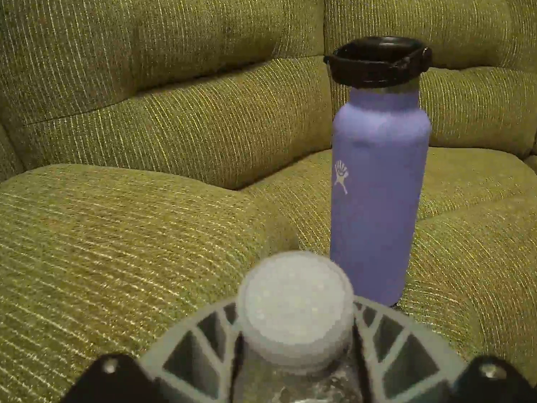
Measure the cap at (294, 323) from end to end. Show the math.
Actual size: about 3.5 cm
Opposite edges: (293, 372), (296, 251)
Size in pixels = sqrt((296 - 293)^2 + (372 - 251)^2) = 121 px
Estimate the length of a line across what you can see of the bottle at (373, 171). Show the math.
Actual size: about 6.8 cm
Opposite edges: (331, 171), (424, 171)
Size in pixels = 424 - 331 = 93 px
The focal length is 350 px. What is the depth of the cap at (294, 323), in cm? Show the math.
Distance = focal length * actual size / size in pixels = 350 * 3.5 / 121 = 10.1 cm
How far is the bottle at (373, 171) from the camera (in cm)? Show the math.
Distance = focal length * actual size / size in pixels = 350 * 6.8 / 93 = 25.6 cm
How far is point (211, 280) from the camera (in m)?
0.247
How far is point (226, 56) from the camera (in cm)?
62.2
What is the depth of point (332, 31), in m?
0.789
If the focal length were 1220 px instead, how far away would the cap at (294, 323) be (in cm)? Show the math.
Distance = focal length * actual size / size in pixels = 1220 * 3.5 / 121 = 35.3 cm
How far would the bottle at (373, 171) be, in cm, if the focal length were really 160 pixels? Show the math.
Distance = focal length * actual size / size in pixels = 160 * 6.8 / 93 = 11.7 cm
